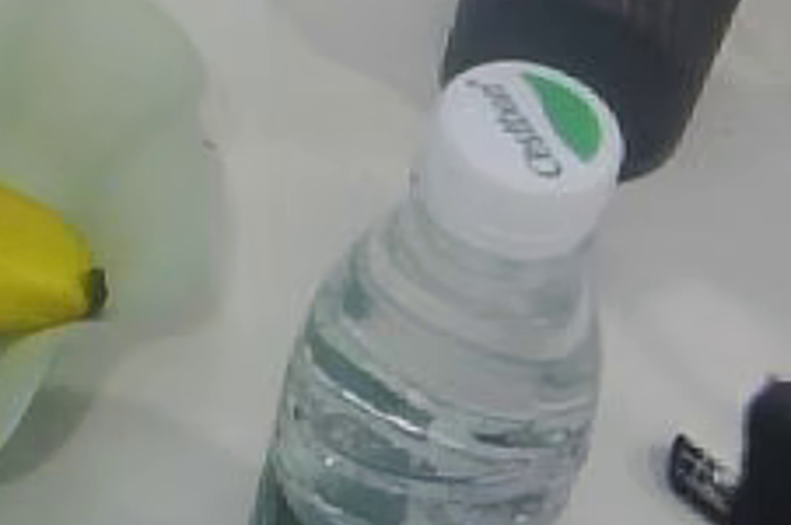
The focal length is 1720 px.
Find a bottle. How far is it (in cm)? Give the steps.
Pixel: (439, 400)
Edge pixels: (285, 378), (587, 454)
Size in pixels = √((587 - 285)² + (454 - 378)²) = 311 px
Actual size ≈ 5.8 cm
Distance = focal length × actual size / size in pixels = 1720 × 5.8 / 311 = 32.1 cm
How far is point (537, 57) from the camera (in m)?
0.501
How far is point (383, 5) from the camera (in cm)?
57.1
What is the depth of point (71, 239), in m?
0.416
